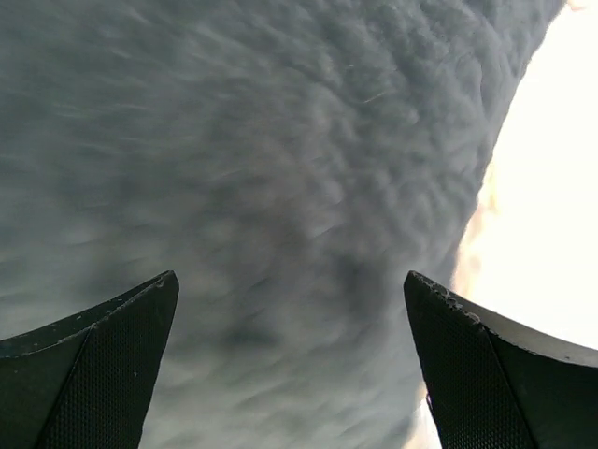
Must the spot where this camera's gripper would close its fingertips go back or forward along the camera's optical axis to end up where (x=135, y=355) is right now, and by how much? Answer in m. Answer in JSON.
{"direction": "back", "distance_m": 0.040}

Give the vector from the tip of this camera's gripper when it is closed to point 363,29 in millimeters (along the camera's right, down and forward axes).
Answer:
(50, -160, 108)

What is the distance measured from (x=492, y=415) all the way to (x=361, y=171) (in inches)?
6.79

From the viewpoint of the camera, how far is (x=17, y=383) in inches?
2.48

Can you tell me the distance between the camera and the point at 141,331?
0.371ft

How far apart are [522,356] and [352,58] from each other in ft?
0.752

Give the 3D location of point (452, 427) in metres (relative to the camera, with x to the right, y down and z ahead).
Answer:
(0.044, 0.057, 0.104)

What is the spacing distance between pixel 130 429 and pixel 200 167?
0.452 ft

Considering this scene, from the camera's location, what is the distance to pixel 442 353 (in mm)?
112

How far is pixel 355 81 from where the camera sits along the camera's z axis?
0.819 feet

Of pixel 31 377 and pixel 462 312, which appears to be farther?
pixel 462 312

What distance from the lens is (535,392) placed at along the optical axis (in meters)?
0.069

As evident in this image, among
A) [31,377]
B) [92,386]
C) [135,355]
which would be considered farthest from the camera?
[135,355]

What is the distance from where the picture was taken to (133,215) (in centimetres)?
19.1

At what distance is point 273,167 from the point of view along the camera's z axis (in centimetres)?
22.1

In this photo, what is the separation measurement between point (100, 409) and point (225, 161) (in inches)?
5.85

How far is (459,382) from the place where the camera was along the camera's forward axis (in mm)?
101

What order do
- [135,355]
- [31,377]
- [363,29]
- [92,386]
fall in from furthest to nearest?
[363,29]
[135,355]
[92,386]
[31,377]

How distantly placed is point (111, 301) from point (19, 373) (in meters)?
0.045

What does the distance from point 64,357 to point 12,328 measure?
11.9cm

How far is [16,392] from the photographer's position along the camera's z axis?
0.206ft

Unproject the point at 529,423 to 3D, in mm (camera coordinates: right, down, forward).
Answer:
(45, 38, 71)

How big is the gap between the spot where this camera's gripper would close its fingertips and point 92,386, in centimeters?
7.9

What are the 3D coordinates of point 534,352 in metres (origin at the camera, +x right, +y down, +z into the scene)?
(0.048, 0.025, 0.073)

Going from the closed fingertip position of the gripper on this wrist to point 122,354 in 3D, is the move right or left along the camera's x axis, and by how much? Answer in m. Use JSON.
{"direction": "left", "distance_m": 0.045}

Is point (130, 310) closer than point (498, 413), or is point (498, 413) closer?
point (498, 413)
